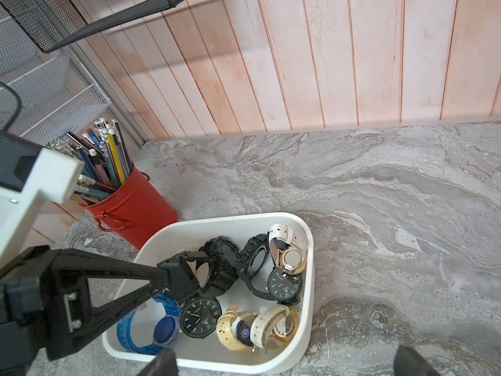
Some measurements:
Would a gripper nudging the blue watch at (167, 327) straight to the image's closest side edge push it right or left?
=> left
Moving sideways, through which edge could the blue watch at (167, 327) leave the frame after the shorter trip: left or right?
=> left
